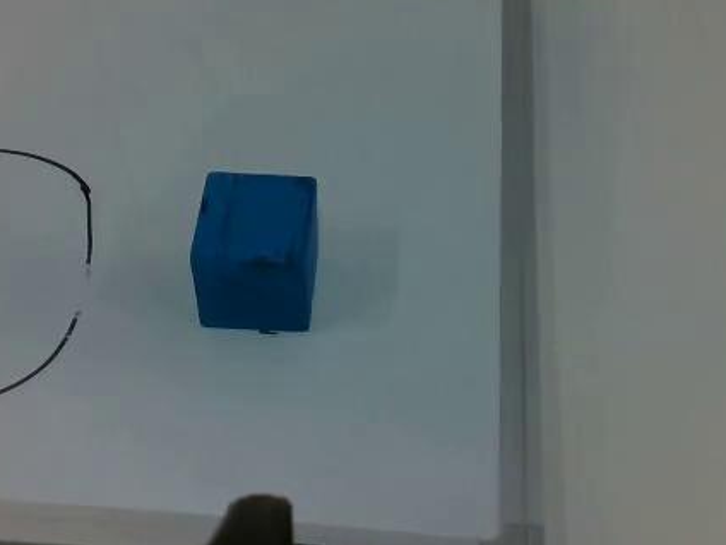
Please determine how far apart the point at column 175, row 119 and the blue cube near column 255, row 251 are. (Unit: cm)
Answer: 15.7
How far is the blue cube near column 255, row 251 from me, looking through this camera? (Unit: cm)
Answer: 42.3
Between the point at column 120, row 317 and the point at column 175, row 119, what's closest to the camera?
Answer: point at column 120, row 317
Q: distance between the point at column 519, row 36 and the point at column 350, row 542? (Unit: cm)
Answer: 32.1
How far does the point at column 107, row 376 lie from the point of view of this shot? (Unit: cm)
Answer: 44.5
